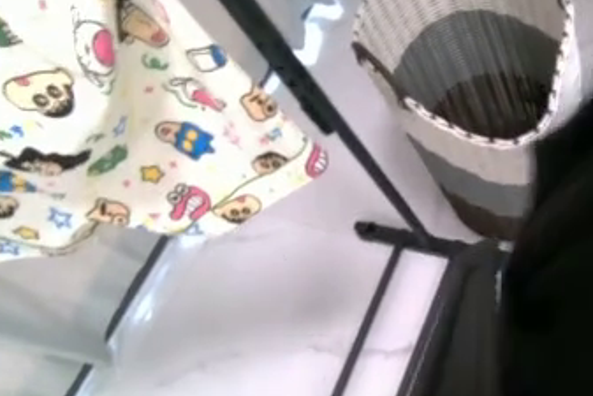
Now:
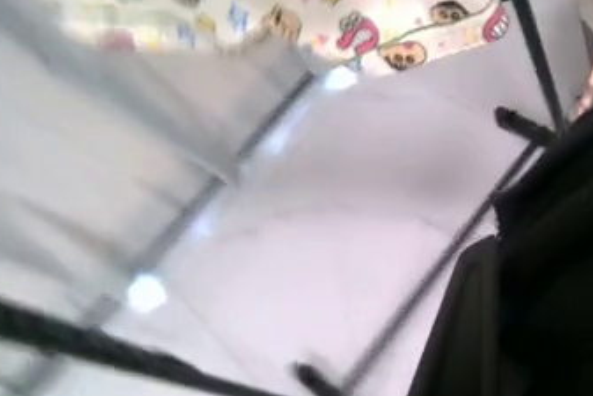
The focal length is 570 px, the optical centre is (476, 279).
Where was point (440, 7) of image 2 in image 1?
[260, 160]
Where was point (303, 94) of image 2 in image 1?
[160, 257]
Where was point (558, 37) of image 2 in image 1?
[391, 149]
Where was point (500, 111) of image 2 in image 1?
[359, 226]
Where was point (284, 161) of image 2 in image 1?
[153, 326]
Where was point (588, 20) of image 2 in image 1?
[410, 131]
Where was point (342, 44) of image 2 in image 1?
[175, 216]
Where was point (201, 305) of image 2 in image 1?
out of view
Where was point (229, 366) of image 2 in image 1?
out of view
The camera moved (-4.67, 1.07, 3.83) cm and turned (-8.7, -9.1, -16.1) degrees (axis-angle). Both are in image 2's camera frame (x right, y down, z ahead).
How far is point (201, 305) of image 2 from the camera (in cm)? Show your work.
Same point in image 1: out of view, so can't triangulate
Depth ≈ 136.4 cm
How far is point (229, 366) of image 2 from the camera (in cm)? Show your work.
Same point in image 1: out of view, so can't triangulate
Depth ≈ 127.3 cm
